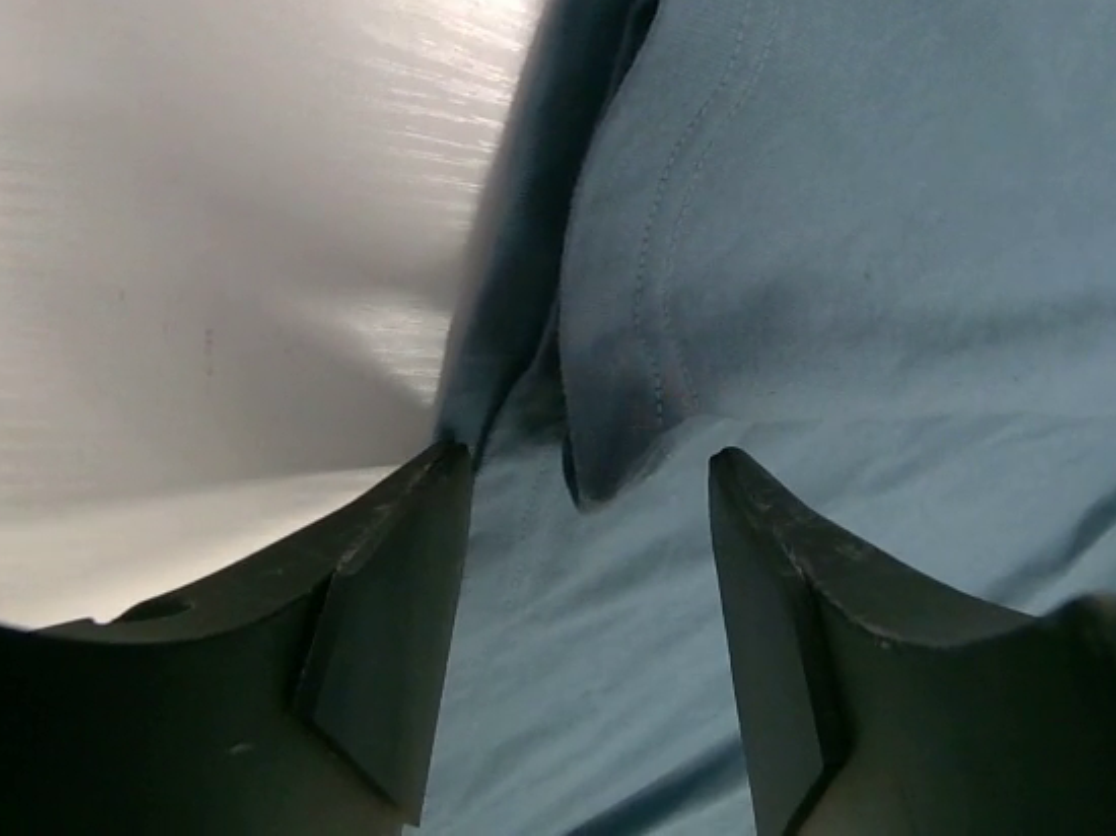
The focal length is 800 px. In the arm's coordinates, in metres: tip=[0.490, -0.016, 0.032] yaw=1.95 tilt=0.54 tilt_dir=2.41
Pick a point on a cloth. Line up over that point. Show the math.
Cloth: at (908, 222)
Where the gripper would land: (576, 427)
Gap right in the picture ~ 0.088 m
Gap up in the picture ~ 0.019 m
Picture right, in the arm's axes = (cos(yaw), sin(yaw)) = (cos(1.95), sin(1.95)) = (-0.370, 0.929)
Picture up, in the arm's axes = (-sin(yaw), cos(yaw)) = (-0.929, -0.370)
Move = gap right * picture right + gap up * picture up = 0.088 * (-0.370, 0.929) + 0.019 * (-0.929, -0.370) = (-0.050, 0.075) m
Goal = tip + move = (0.490, -0.016) + (-0.050, 0.075) = (0.440, 0.059) m
Length of the move = sqrt((-0.050)**2 + 0.075**2) = 0.090 m
Lined up already (within 0.02 m)? 0.090 >= 0.02, so no
